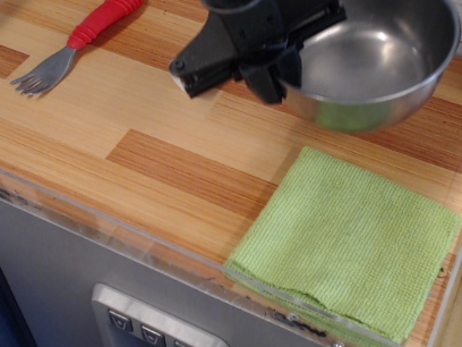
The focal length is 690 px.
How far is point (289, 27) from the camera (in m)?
0.371
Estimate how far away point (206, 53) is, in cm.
37.5
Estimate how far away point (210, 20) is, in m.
0.385
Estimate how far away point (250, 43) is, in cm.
36.7
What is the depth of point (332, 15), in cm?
38.8
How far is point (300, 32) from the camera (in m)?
0.388
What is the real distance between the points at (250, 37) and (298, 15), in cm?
3.0
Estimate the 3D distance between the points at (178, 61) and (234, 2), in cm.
6.3
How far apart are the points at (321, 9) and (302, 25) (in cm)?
1.4
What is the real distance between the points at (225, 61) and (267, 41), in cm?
3.4
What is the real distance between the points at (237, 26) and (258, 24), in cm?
1.3
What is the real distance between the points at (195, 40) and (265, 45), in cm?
4.0
